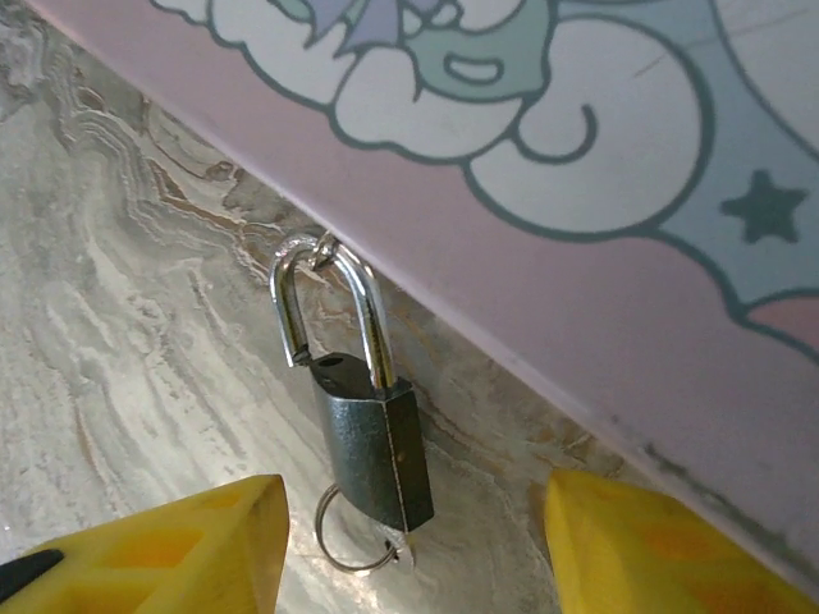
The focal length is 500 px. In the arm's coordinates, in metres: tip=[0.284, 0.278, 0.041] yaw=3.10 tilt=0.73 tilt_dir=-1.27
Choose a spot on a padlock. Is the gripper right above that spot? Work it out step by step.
Padlock: at (371, 448)
Spot straight below the gripper: (429, 490)
Error right in the picture ≈ -0.010 m
Error up in the picture ≈ 0.009 m
Picture right, in the arm's axes = (cos(yaw), sin(yaw)) = (cos(3.10), sin(3.10)) = (-0.999, 0.042)
Picture up, in the arm's axes = (-sin(yaw), cos(yaw)) = (-0.042, -0.999)
Move = error right × picture right + error up × picture up = -0.010 × (-0.999, 0.042) + 0.009 × (-0.042, -0.999) = (0.010, -0.009) m
New position = tip + move = (0.284, 0.278) + (0.010, -0.009) = (0.294, 0.269) m
Distance to move = √(0.010² + (-0.009)²) = 0.013 m
Lined up (within 0.02 m)? 0.013 < 0.02, so yes
